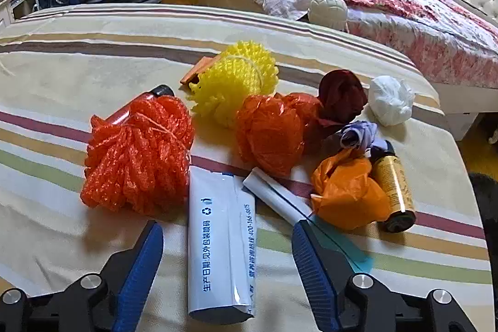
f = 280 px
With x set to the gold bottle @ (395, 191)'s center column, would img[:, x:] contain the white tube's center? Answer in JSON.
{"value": "no"}

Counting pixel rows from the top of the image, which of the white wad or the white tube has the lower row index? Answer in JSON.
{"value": "the white wad"}

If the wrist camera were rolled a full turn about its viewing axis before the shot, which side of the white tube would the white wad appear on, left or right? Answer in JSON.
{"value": "right"}

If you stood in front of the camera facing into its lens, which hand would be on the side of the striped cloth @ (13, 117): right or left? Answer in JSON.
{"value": "right"}

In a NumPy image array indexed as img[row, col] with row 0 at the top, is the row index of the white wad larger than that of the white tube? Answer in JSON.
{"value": "no"}

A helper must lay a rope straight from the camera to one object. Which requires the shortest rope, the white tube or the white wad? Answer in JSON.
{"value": "the white tube"}

